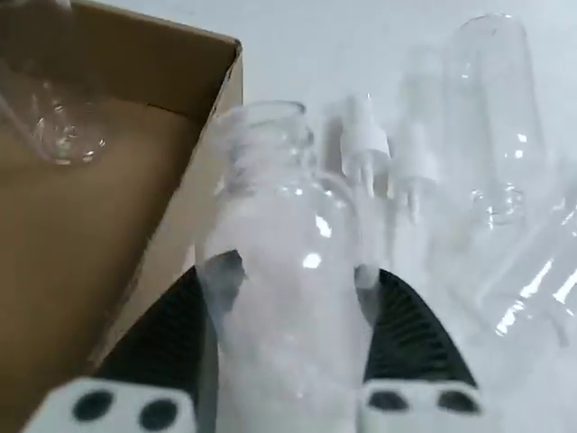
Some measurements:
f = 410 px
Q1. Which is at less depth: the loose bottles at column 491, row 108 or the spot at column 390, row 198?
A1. the spot at column 390, row 198

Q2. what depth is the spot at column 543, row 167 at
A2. 213 millimetres

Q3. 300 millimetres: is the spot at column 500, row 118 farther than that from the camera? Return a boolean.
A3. false

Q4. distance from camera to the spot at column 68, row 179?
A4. 192 millimetres

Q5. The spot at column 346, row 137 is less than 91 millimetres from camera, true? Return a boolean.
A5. false

